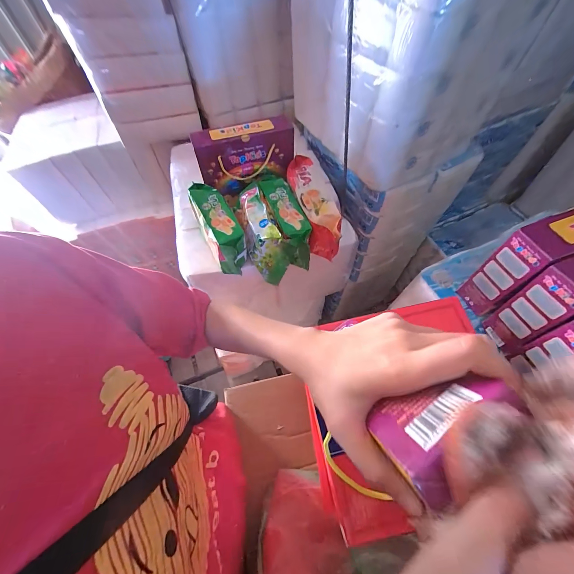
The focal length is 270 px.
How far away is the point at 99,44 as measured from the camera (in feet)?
2.255

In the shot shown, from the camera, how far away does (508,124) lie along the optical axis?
0.934m

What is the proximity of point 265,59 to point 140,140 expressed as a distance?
497 millimetres

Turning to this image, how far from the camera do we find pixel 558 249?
0.408 metres

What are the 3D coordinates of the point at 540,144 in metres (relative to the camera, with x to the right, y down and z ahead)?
(1.115, -0.630, 1.203)

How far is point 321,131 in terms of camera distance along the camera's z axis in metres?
0.886

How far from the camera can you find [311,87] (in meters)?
0.750

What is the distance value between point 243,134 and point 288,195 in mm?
175

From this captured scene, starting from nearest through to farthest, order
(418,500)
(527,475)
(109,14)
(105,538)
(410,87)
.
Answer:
(527,475)
(418,500)
(105,538)
(410,87)
(109,14)

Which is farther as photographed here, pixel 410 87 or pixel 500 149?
pixel 500 149

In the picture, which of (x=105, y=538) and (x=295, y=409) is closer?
(x=105, y=538)

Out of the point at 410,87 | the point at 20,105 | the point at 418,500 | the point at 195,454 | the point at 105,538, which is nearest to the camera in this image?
the point at 418,500

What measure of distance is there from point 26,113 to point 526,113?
1.776 meters

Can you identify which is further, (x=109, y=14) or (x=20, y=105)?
(x=20, y=105)

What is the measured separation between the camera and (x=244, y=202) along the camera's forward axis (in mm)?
686

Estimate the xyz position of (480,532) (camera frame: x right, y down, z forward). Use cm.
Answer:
(7.7, 9.8, 10.9)

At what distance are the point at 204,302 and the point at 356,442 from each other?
10.55 inches

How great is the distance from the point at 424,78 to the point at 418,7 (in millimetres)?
102

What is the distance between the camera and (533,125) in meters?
1.015

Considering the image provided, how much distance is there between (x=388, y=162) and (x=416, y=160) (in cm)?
8.4

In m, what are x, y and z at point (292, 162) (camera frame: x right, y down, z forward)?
(0.014, -0.331, 0.726)

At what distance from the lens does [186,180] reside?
0.812 m

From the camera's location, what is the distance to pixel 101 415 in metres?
0.204
